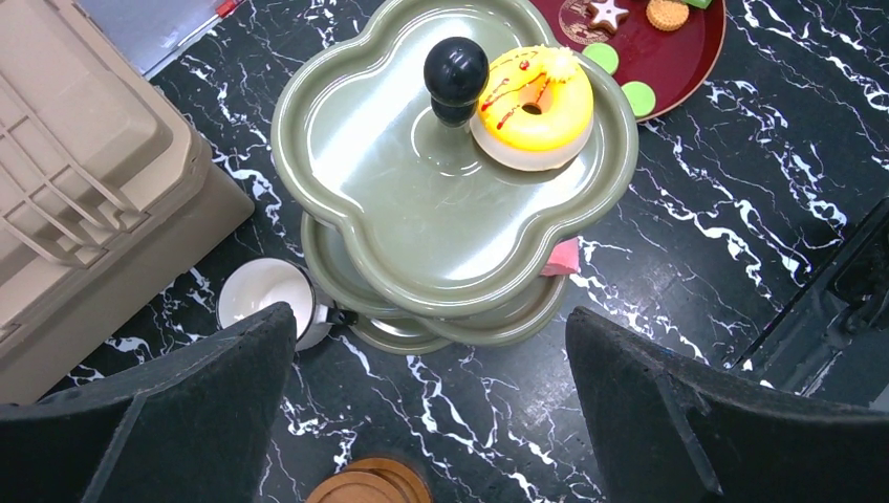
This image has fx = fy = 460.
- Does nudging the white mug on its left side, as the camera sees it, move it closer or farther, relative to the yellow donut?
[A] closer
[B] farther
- A
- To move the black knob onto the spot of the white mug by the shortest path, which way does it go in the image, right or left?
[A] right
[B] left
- B
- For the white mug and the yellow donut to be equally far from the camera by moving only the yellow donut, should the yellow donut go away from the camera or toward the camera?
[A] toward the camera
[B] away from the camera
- B
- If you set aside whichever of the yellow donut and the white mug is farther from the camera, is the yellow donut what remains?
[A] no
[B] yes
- B
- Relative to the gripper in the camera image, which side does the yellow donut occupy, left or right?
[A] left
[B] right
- B
